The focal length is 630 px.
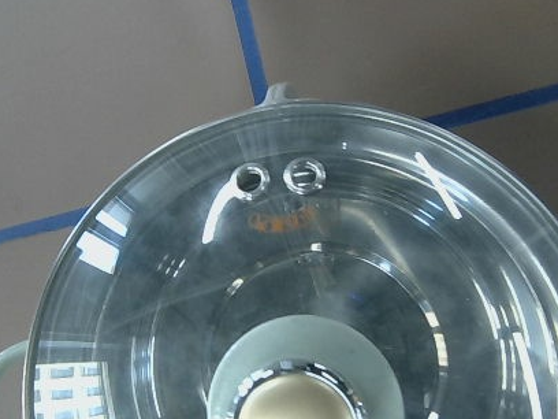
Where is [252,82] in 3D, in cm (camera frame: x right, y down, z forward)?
(-1.7, -8.0, 40.7)

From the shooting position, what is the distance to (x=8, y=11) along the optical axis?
43.3cm

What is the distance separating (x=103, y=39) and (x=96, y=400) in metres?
0.25

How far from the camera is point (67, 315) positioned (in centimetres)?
27.5

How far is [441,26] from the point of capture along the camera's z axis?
0.39 m

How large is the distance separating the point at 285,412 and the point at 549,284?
5.03 inches

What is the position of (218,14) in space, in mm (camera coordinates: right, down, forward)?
(-39, -125, 413)

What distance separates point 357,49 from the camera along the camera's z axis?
39.9 cm

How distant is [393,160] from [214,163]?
0.251ft

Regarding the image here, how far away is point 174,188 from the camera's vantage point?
0.28 m

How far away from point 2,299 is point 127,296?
0.17 metres

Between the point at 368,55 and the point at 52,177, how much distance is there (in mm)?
219

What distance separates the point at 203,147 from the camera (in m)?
0.27

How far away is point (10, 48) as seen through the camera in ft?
1.41

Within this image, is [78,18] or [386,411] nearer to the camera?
[386,411]

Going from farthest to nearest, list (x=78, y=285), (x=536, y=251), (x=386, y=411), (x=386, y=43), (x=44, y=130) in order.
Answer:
(x=44, y=130)
(x=386, y=43)
(x=78, y=285)
(x=536, y=251)
(x=386, y=411)

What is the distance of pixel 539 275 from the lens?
255mm

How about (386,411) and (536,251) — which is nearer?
(386,411)

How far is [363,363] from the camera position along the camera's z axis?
0.21 meters

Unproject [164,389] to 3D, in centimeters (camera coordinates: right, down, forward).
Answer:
(-5.4, 8.5, 29.5)

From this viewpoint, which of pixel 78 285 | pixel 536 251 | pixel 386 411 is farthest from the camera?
pixel 78 285

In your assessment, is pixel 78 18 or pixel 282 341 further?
pixel 78 18
